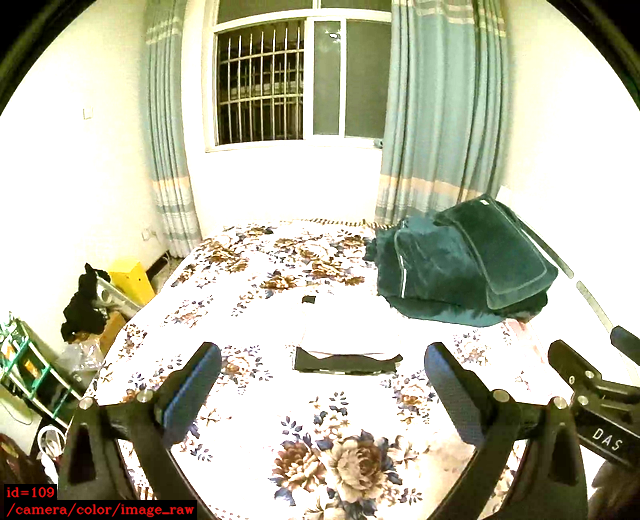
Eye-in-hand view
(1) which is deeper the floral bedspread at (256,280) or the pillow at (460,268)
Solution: The floral bedspread.
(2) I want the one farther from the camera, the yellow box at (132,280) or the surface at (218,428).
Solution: The yellow box at (132,280).
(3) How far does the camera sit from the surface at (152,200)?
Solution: 1765 mm.
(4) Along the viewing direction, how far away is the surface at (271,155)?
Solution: 1569 mm.
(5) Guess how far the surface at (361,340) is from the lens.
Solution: 637 mm.
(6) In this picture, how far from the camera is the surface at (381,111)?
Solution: 1367 mm.
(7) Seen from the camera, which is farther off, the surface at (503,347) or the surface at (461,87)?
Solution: The surface at (461,87).
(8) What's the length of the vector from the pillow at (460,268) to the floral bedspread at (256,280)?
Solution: 888 mm.
